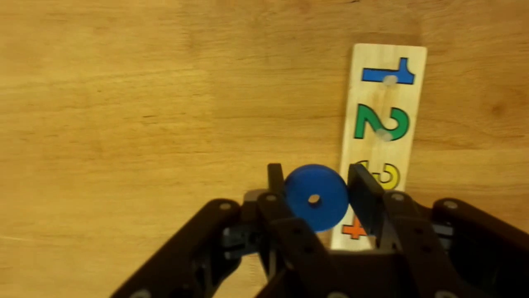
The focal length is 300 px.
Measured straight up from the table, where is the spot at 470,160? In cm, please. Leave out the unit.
0.0
